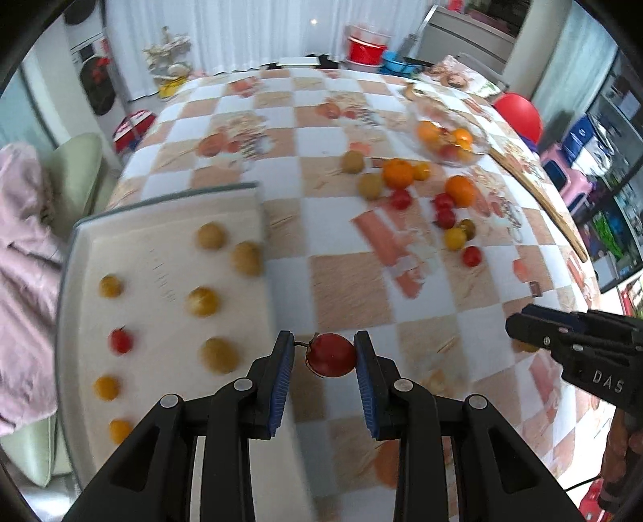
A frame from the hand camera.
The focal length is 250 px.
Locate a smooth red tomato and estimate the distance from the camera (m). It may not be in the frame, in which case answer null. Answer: (332,355), 0.109 m
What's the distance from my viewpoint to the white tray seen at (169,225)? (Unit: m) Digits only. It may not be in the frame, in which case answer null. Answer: 0.203
